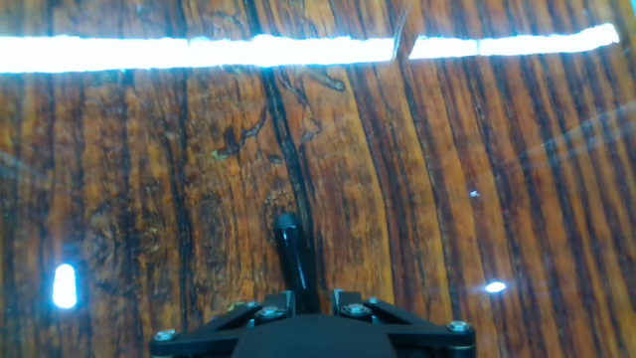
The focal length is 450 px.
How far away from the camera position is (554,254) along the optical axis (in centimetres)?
30.6

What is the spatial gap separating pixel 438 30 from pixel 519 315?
0.687 ft

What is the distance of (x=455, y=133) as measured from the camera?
32.2 centimetres

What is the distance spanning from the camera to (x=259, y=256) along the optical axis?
30.1cm

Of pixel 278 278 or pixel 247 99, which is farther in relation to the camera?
pixel 247 99

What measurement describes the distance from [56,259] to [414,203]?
24.3 centimetres

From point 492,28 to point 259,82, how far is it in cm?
17.9

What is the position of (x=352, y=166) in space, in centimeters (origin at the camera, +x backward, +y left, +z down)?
(-31.6, -2.2, -0.6)

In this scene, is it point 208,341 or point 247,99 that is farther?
point 247,99

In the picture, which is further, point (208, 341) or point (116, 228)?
point (116, 228)

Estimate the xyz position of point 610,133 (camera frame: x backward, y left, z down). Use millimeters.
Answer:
(-325, -208, -30)

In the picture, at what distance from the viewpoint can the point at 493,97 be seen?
0.328 m

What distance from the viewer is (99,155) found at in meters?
0.313

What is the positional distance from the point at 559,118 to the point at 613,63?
0.063 metres

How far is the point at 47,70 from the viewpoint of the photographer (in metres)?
0.325

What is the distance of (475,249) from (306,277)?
118 mm

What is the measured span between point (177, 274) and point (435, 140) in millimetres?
200

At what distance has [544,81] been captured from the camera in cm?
33.2

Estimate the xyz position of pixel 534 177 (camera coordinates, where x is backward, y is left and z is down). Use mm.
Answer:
(-316, -149, 2)

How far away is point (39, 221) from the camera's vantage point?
0.993ft

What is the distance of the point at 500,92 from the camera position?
328mm
